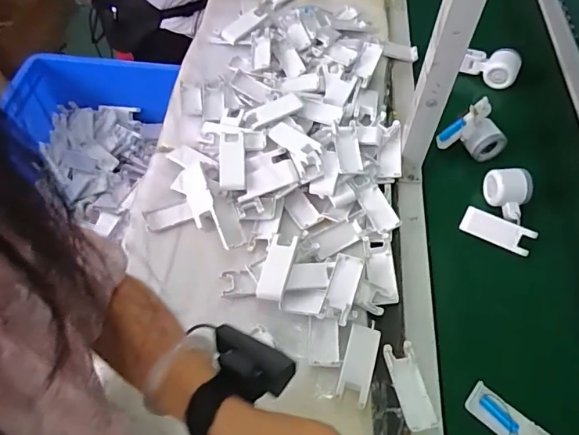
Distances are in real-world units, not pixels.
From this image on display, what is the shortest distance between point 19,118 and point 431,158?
91.2 cm

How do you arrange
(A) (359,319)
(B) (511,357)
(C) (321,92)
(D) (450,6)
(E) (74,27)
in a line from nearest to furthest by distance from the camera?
(D) (450,6), (A) (359,319), (B) (511,357), (C) (321,92), (E) (74,27)

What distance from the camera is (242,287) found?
643mm

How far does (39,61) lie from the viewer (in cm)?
102.3

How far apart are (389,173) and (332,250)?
16.5 cm

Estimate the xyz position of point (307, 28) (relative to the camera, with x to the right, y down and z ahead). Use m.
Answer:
(0.035, -0.372, 0.911)

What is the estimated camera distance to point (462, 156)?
0.784 meters

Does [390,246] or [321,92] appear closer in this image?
[390,246]

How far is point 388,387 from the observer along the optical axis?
579 millimetres

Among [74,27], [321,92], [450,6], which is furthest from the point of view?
[74,27]

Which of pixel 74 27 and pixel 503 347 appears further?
pixel 74 27

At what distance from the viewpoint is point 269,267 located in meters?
0.643

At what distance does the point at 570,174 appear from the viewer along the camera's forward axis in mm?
765

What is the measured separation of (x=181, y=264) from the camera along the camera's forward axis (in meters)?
0.658

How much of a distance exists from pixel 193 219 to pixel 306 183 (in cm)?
18.0

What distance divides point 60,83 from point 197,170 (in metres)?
0.546

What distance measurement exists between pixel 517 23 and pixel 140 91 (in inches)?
35.69

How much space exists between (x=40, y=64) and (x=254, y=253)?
2.405 feet

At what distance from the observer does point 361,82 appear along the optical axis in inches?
32.45

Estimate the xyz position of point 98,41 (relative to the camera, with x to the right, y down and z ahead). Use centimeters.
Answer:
(-48.0, -44.2, 116.4)

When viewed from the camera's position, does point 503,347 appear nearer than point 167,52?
Yes

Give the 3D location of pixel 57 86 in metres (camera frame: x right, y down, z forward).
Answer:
(-0.526, -0.297, 1.049)

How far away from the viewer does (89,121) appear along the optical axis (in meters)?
1.053
